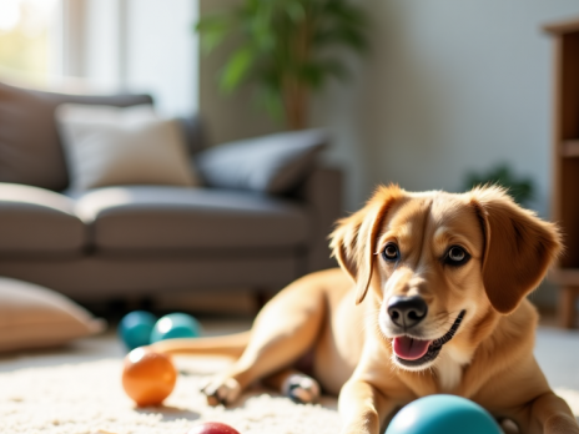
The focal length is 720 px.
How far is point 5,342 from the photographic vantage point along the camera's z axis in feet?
8.21

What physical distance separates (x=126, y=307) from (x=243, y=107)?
1984mm

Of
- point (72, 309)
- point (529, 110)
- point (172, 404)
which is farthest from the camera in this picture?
point (529, 110)

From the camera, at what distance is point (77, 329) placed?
8.83 ft

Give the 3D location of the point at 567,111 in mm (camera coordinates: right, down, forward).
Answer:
(1386, -525, 3781)

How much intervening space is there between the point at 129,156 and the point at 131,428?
8.64ft

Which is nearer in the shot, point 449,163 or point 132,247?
point 132,247

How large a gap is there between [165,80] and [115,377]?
3.70 metres

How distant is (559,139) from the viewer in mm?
3725

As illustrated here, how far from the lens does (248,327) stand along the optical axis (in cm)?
355

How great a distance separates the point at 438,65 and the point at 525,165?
3.15 ft

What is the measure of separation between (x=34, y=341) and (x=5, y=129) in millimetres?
1934

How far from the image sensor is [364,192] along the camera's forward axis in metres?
5.47

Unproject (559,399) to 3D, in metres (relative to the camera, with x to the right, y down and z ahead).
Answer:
(0.58, 0.40, 1.60)

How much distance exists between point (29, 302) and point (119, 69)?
341 centimetres

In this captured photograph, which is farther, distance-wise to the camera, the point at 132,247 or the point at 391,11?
the point at 391,11

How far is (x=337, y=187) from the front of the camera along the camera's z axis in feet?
13.5

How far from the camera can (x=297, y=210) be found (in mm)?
3935

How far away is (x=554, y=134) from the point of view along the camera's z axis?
373 centimetres

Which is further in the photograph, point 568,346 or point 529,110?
point 529,110

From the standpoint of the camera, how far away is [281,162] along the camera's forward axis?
388 cm

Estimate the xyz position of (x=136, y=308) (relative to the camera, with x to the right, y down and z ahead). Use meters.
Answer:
(-0.98, 0.59, 4.54)

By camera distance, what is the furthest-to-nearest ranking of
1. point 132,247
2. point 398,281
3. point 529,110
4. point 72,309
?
point 529,110 > point 132,247 > point 72,309 > point 398,281
